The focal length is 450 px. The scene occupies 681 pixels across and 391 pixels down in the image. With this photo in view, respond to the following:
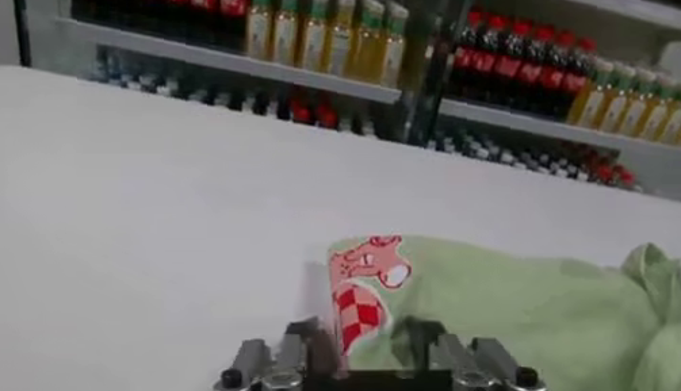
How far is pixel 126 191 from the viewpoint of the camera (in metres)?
0.34

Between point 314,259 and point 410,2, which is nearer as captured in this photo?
point 314,259

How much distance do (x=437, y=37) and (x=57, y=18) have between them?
940mm

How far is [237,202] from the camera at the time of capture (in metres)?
0.36

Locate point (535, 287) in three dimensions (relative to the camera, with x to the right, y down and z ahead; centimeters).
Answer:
(14.4, 6.8, 32.4)

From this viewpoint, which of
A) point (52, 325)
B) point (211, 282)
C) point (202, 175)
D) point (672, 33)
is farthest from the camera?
point (672, 33)

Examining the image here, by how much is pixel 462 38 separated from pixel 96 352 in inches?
48.02

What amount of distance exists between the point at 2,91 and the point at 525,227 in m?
0.54

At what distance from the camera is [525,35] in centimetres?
126.3

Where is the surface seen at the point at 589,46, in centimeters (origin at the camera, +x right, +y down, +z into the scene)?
(71.0, -42.3, 128.0)

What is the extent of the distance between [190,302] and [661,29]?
6.337 feet

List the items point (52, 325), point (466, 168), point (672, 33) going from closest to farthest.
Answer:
1. point (52, 325)
2. point (466, 168)
3. point (672, 33)

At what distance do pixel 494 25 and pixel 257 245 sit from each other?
115.9cm

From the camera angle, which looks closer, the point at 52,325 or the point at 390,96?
the point at 52,325

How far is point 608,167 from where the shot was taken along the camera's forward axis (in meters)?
1.45

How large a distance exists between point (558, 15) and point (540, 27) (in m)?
0.33

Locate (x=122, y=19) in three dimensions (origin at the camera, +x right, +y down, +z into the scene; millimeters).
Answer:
(-549, -441, 1136)

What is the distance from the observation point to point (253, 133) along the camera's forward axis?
0.49 metres

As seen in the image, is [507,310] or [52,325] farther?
[507,310]

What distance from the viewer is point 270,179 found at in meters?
0.41

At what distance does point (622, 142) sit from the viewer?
1354 millimetres

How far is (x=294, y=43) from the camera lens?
1.20 meters

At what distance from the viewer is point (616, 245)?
0.46m
